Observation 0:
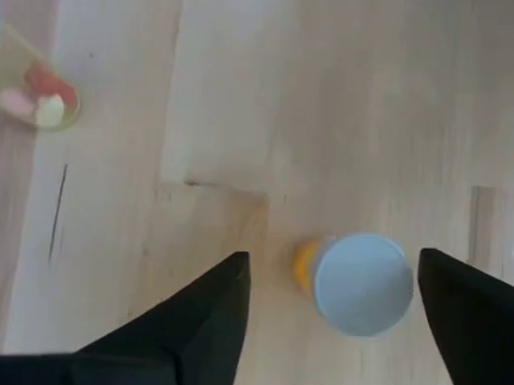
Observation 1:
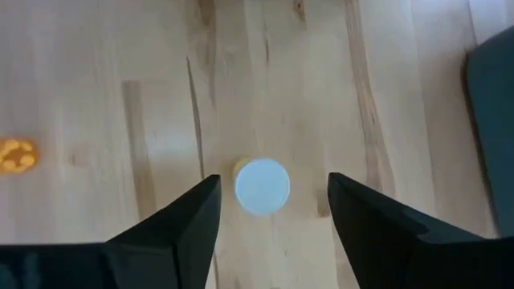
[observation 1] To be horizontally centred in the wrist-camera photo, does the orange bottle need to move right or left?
Right

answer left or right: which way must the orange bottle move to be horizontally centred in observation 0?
Left

